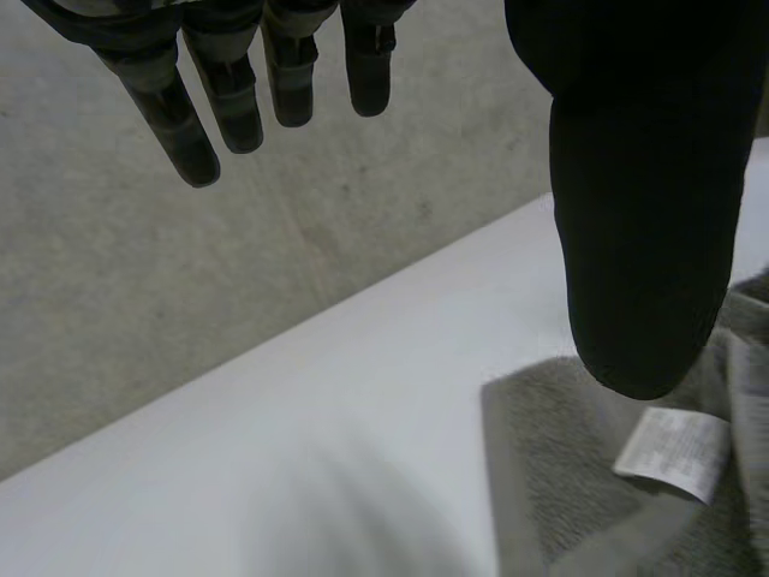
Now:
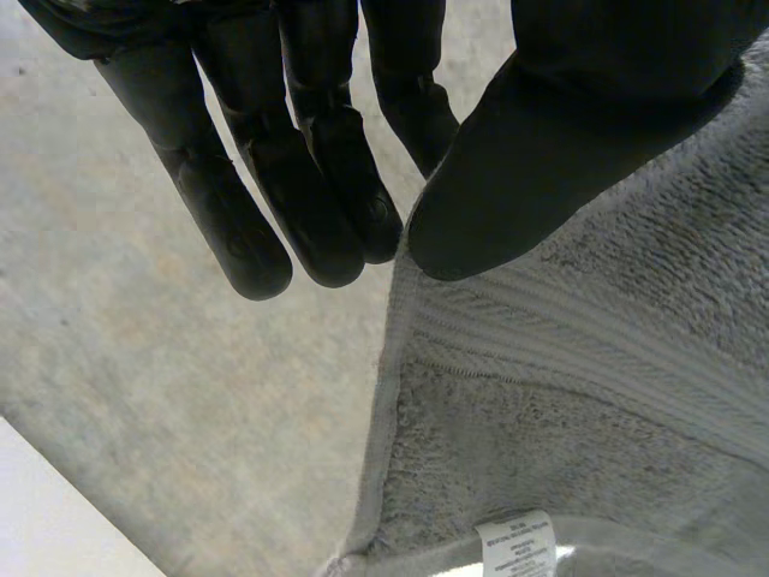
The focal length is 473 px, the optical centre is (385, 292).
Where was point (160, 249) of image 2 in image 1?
out of view
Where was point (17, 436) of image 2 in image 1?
out of view
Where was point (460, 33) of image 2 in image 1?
out of view
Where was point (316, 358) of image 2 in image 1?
[84, 245]
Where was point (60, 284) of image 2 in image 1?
out of view
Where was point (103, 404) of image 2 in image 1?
out of view
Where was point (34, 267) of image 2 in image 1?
out of view
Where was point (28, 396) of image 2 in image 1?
out of view
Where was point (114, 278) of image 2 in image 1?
out of view
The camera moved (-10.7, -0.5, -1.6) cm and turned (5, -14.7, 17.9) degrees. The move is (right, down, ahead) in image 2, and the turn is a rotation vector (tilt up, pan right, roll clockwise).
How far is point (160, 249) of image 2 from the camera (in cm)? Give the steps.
In image 1: out of view, so can't triangulate
Depth ~ 61.8 cm
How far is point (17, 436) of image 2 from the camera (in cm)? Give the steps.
In image 1: out of view, so can't triangulate
Depth ~ 56.8 cm
